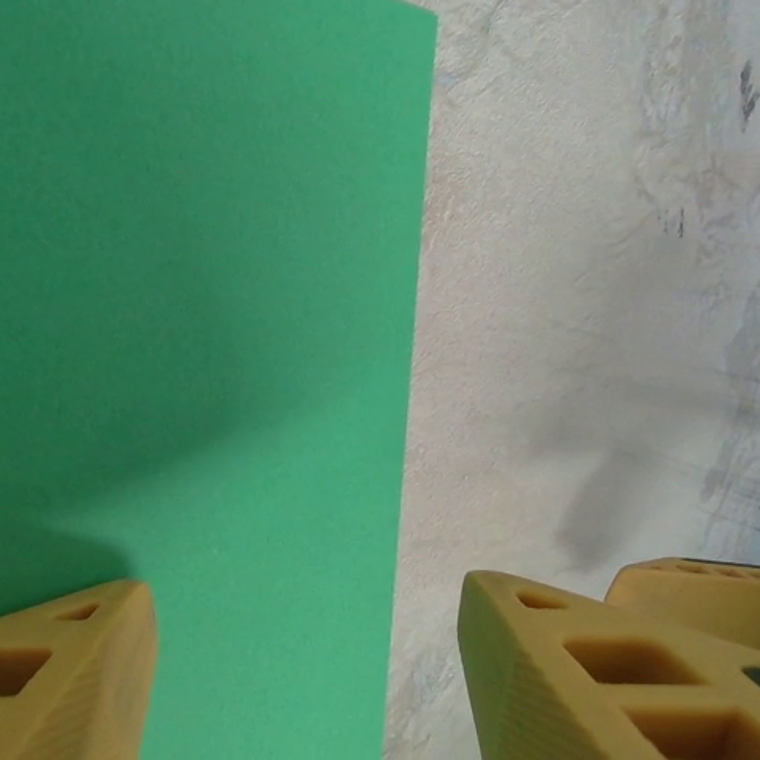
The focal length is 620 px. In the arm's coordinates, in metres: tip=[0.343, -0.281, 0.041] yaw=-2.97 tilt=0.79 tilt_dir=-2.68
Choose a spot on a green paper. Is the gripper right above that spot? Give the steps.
Green paper: pixel (149, 206)
Going straight down, the gripper lands at: (209, 544)
Gap right in the picture ≈ -0.010 m
Gap up in the picture ≈ 0.059 m
Picture right, in the arm's axes = (cos(yaw), sin(yaw)) = (cos(-2.97), sin(-2.97)) = (-0.985, -0.171)
Picture up, in the arm's axes = (-sin(yaw), cos(yaw)) = (0.171, -0.985)
Move = gap right × picture right + gap up × picture up = -0.010 × (-0.985, -0.171) + 0.059 × (0.171, -0.985) = (0.020, -0.056) m
Target = tip + move = (0.343, -0.281) + (0.020, -0.056) = (0.363, -0.337) m
Length of the move = √(0.020² + (-0.056)²) = 0.059 m
Lined up (within 0.02 m)? 0.059 ≥ 0.02, so no
